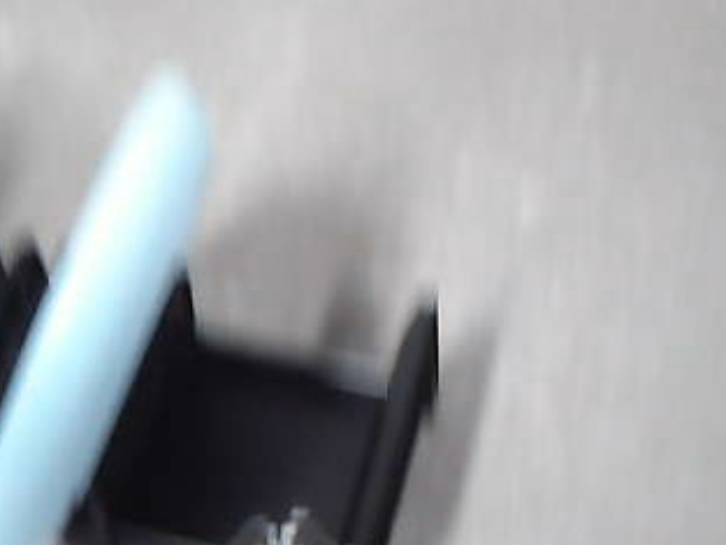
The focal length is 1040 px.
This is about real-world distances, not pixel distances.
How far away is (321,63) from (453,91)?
8.0cm

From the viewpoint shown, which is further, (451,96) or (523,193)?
(451,96)

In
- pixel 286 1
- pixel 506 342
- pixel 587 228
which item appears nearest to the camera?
pixel 506 342

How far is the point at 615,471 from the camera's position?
0.456m

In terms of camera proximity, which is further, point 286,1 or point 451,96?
point 286,1

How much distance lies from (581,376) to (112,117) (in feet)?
1.006

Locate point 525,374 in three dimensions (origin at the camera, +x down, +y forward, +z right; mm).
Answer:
(47, 488, 75)

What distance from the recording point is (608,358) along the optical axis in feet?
1.607

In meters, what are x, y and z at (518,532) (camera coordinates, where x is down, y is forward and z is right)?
(0.110, 0.442, 0.066)

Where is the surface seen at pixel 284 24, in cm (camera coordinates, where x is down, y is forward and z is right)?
(-14.9, 64.0, -4.8)

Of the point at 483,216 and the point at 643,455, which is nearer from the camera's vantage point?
the point at 643,455

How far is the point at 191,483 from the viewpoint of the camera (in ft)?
1.504

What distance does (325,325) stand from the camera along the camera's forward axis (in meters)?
0.512

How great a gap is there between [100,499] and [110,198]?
5.76 inches

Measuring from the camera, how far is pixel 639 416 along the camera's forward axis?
47.1 cm

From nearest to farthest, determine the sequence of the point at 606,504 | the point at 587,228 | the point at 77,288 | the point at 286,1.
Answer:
the point at 77,288, the point at 606,504, the point at 587,228, the point at 286,1

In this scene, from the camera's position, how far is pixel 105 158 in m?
0.588

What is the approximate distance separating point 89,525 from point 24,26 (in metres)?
0.366

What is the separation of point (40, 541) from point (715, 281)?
331mm

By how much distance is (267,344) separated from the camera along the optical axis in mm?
508

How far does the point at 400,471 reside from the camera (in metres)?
0.436

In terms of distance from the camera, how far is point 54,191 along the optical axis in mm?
576

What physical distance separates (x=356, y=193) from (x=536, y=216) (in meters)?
0.094
